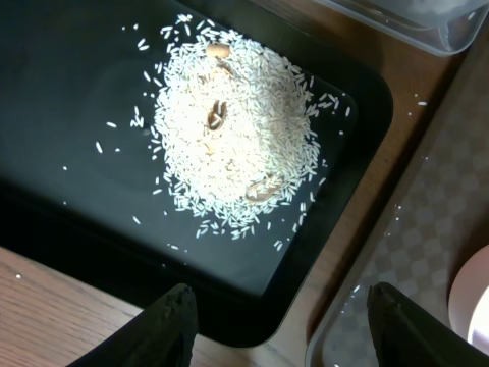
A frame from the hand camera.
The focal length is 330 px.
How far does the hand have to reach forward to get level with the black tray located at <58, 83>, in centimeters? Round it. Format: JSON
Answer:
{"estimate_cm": 15}
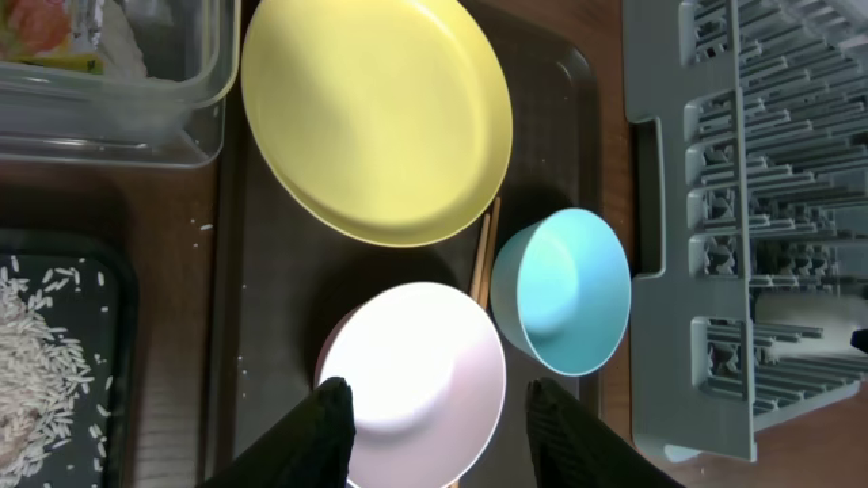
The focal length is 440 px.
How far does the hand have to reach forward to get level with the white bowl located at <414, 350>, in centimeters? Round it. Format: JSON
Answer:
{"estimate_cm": 16}
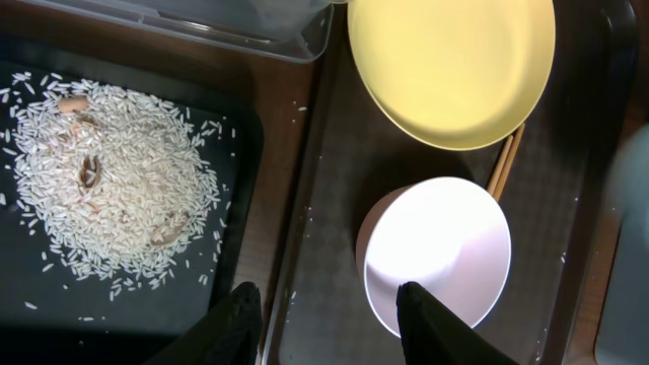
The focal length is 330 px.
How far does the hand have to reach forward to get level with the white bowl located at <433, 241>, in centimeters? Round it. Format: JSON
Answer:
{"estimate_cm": 16}
